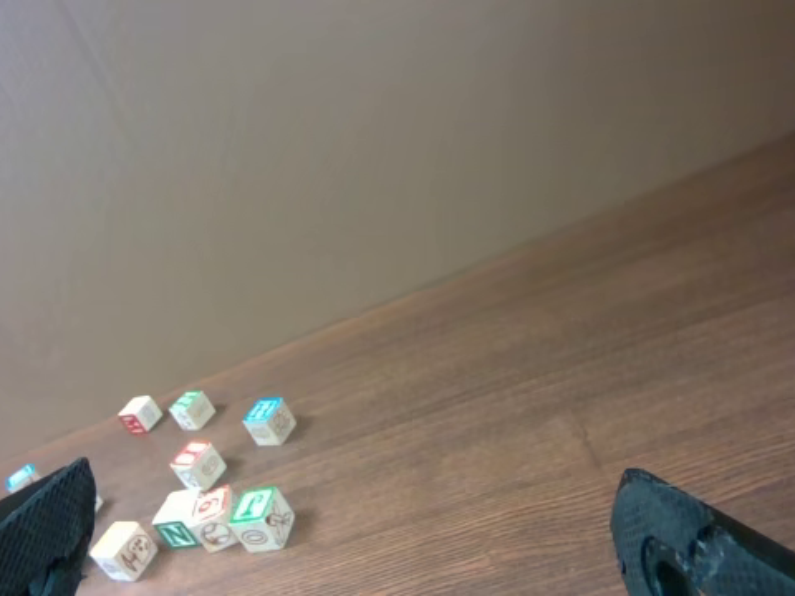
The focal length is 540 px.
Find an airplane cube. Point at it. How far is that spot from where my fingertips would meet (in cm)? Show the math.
Where the fingertips would meet: at (353, 493), depth ≈ 9.5 cm
Airplane cube: at (262, 519), depth ≈ 35.3 cm
Ahead = object depth - fingertip depth = 35.3 - 9.5 = 25.8 cm
Right of the fingertips ≈ -6.0 cm
Down from the fingertips ≈ 11.2 cm
Straight-line distance = √(ahead² + right² + down²) = √(25.8² + (-6.0)² + 11.2²) = 28.8 cm
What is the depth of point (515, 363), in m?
0.430
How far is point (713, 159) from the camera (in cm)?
58.4
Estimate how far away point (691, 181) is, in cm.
57.3
